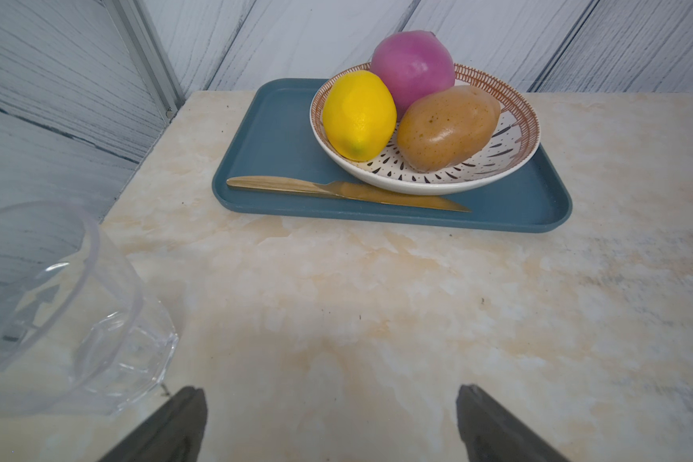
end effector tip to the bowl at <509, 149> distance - 9 in
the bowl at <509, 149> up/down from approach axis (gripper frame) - up 2 in
